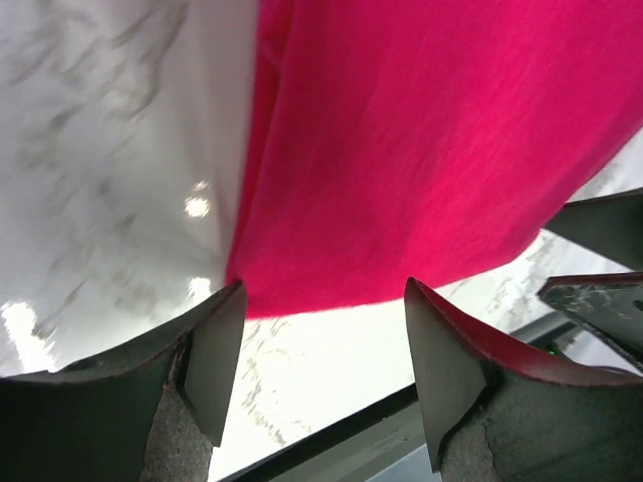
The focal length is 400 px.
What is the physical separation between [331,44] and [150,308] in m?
0.11

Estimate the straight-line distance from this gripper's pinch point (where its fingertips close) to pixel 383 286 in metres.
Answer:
0.06

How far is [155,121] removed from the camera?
10.6cm

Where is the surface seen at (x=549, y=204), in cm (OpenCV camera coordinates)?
(12.9, -2.2, 22.7)

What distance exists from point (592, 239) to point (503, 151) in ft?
0.36

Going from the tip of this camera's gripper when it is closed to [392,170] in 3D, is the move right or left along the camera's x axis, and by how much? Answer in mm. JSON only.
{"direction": "right", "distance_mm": 27}

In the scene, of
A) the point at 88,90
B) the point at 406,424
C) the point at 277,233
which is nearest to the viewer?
the point at 88,90

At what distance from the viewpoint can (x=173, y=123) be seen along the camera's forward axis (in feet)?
0.36

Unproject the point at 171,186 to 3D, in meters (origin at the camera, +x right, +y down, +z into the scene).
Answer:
(-0.047, -0.017, 0.119)

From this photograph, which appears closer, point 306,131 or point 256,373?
point 306,131

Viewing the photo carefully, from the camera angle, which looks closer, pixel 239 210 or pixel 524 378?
pixel 524 378

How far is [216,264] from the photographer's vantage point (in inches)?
5.74

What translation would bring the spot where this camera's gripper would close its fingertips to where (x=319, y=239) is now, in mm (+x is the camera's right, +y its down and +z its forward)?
(-1, -20, 10)

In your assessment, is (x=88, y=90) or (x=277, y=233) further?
(x=277, y=233)

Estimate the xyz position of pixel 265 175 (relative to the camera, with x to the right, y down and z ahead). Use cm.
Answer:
(-2.1, -2.3, 13.2)

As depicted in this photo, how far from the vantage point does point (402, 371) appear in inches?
11.80

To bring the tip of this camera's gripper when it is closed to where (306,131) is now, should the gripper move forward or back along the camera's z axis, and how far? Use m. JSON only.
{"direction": "back", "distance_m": 0.020}

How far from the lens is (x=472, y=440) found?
0.08 metres

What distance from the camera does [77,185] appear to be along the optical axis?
0.10 metres

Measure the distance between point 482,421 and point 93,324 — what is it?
12.3cm

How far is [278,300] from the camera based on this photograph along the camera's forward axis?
0.17m

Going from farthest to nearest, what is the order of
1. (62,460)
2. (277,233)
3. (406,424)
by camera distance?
(406,424), (277,233), (62,460)

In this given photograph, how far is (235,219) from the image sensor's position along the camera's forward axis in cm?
13.9

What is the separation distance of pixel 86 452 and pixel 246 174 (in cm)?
9.2

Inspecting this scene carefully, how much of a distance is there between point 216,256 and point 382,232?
0.07 meters

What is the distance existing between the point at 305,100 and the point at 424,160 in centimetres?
6.1

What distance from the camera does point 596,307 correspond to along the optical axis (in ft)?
0.57
